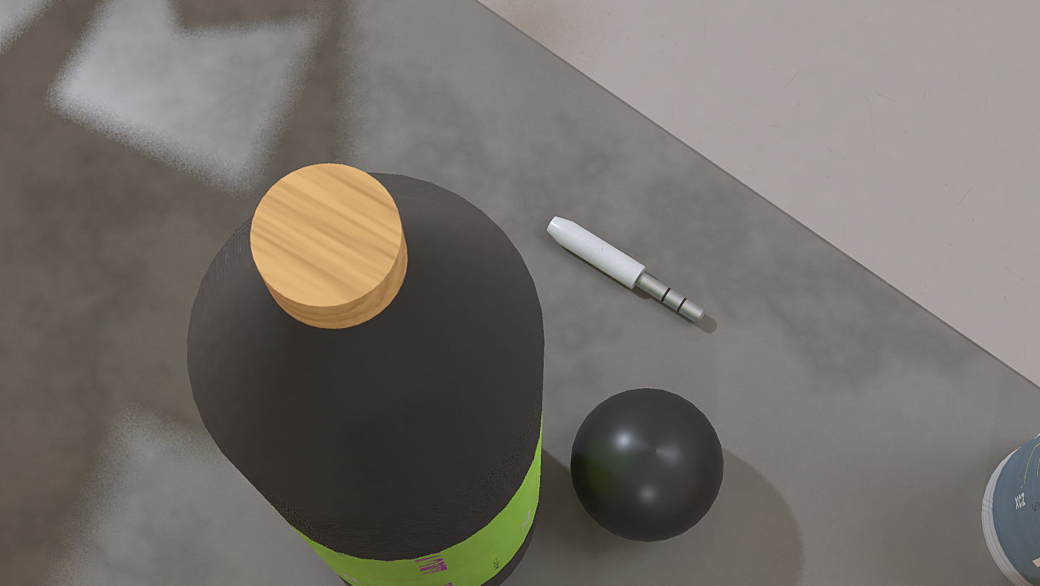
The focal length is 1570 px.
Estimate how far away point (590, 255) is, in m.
0.627
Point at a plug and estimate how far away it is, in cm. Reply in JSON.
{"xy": [619, 265], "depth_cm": 62.4}
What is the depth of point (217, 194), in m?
0.645
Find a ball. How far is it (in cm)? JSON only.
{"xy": [646, 465], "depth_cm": 55.4}
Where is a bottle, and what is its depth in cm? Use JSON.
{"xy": [378, 375], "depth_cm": 33.9}
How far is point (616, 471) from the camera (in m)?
0.557
